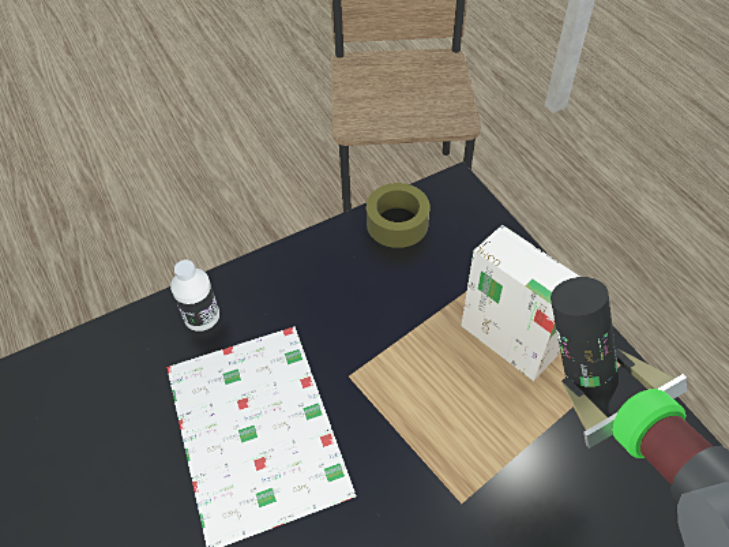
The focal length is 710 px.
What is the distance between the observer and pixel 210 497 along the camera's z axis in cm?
99.6

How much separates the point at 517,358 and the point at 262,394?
39.4cm

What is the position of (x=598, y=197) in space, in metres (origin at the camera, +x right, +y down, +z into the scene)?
(0.837, -0.273, 2.518)

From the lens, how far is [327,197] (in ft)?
8.344

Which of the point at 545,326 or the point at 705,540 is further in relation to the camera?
the point at 545,326

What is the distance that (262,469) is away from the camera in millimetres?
1018

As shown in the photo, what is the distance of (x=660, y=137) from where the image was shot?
106.09 inches

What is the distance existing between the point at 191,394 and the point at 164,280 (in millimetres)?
1319

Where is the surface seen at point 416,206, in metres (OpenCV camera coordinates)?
(0.094, -0.121, 1.274)

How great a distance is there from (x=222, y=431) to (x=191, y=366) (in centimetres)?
12.7

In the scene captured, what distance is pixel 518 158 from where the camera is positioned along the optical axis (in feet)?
8.660

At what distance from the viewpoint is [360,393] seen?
42.75 inches

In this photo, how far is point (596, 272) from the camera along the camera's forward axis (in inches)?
91.44

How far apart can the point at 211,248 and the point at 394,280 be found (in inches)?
52.50

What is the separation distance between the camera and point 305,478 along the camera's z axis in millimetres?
1009

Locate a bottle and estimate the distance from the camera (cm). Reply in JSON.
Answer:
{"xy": [194, 296], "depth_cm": 108.5}

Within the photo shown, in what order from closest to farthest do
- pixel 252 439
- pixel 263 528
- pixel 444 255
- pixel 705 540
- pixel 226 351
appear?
pixel 705 540
pixel 263 528
pixel 252 439
pixel 226 351
pixel 444 255

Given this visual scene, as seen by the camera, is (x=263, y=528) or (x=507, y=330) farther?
(x=507, y=330)
